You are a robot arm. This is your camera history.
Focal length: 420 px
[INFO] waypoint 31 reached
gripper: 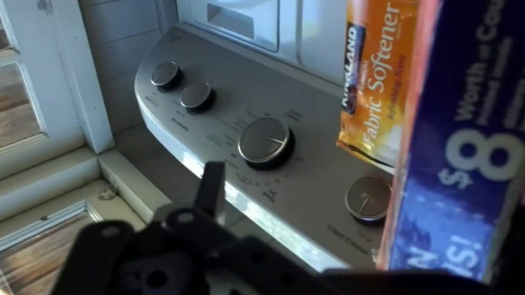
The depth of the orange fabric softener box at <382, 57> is 0.324 m.
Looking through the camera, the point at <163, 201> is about 0.788 m away.
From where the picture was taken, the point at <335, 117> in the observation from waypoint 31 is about 0.501 m away.
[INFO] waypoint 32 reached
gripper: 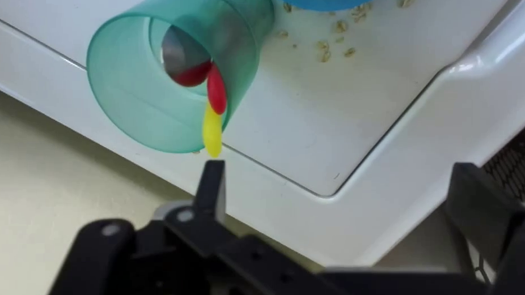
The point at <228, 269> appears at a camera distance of 0.090 m.
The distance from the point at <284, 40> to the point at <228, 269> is 0.277 m.
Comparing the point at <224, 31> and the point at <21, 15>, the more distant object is the point at <21, 15>.
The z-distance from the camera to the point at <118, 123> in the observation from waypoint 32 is 0.251 m.
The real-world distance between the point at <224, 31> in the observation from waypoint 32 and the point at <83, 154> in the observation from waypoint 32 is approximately 0.379 m.
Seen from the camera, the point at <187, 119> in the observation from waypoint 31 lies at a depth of 0.587 m.
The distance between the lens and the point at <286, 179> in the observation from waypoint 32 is 0.427 m.
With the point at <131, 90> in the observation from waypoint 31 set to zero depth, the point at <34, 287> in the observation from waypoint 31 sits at 1.623 m.
